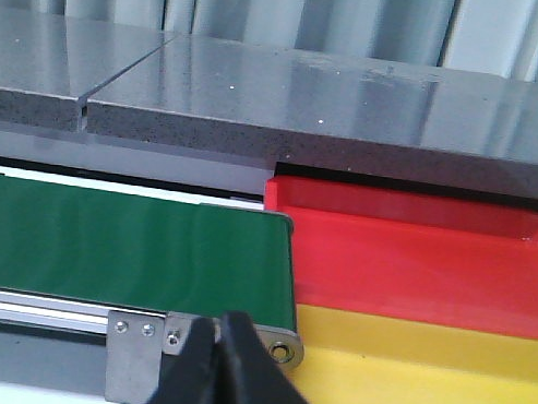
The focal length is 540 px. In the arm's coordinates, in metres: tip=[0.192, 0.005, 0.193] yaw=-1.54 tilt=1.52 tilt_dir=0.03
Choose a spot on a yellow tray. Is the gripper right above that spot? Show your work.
Yellow tray: pixel (415, 397)
Where the gripper would land: below the image
Error right in the image: about 0.146 m
Error up in the image: about 0.192 m
Image right, in the arm's axes = (cos(yaw), sin(yaw)) = (cos(-1.54), sin(-1.54)) = (0.031, -1.000)
Image up, in the arm's axes = (-sin(yaw), cos(yaw)) = (1.000, 0.031)
Move = error right * image right + error up * image up = 0.146 * (0.031, -1.000) + 0.192 * (1.000, 0.031) = (0.197, -0.140) m
Goal = tip + move = (0.192, 0.005) + (0.197, -0.140) = (0.389, -0.135) m
Distance to move = sqrt(0.197^2 + (-0.140)^2) = 0.242 m
Lined up (within 0.02 m)? 0.242 >= 0.02, so no
